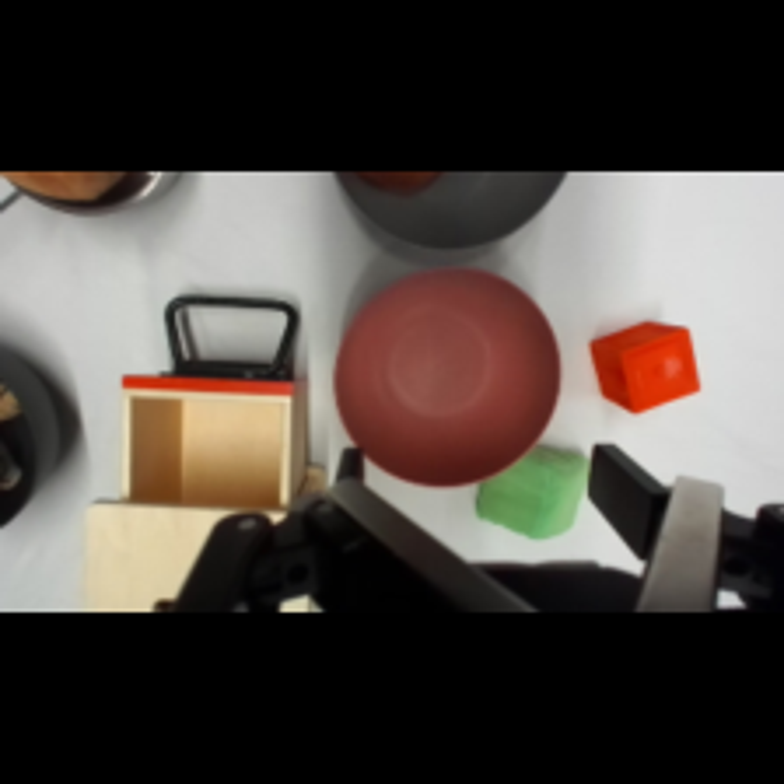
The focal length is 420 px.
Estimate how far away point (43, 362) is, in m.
0.367
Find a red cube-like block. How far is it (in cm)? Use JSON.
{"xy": [642, 369], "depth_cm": 33.6}
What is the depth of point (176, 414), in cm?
36.6
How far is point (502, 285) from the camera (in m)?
0.315
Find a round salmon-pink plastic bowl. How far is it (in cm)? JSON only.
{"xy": [446, 376], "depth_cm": 38.3}
